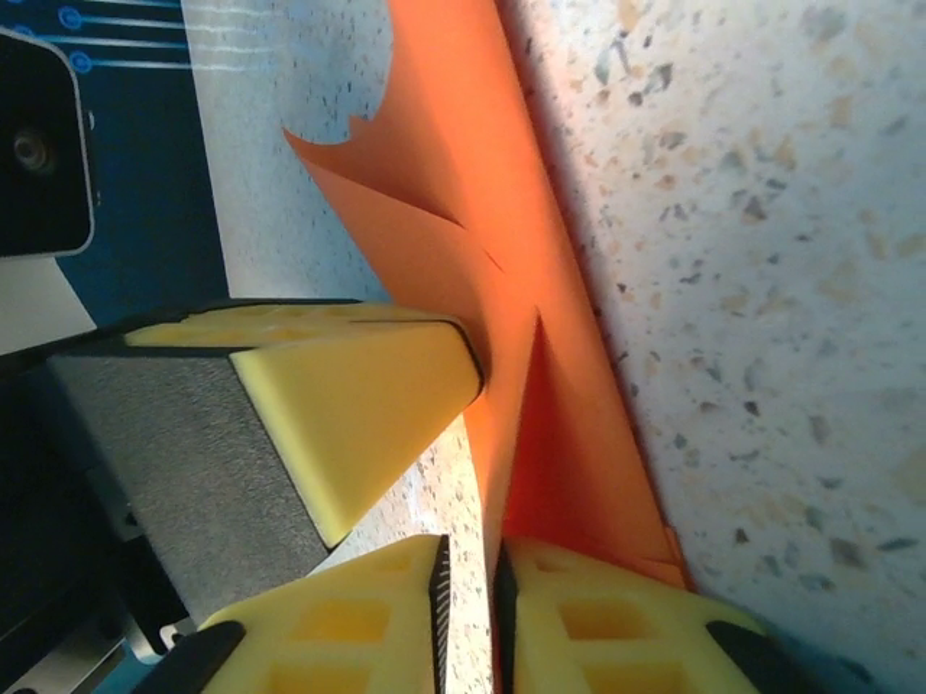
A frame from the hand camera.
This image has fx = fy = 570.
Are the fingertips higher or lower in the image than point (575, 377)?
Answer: lower
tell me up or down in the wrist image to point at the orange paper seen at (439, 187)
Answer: up
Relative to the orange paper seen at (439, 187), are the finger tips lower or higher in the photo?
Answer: lower
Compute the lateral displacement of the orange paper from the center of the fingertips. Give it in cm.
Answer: left 0.7 centimetres
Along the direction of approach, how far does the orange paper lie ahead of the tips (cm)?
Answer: 4.3 centimetres
